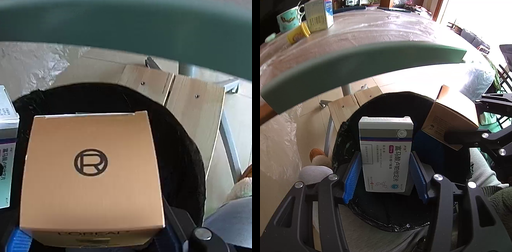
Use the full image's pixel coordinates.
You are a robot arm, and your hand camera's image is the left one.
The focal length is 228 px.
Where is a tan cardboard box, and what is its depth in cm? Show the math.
Location: (91, 176)
Edge pixels: (22, 183), (159, 177)
Span in the image = sqrt((159 - 22)^2 + (183 - 177)^2) = 137 px
Actual span ≈ 6.0 cm
Distance from the camera = focal length * actual span / span in the image = 228 * 6.0 / 137 = 10.0 cm
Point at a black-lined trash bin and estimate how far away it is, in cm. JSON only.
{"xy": [182, 146], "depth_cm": 17.3}
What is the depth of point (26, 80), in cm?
54.5
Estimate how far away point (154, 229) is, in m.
0.085
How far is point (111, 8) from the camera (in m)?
0.104
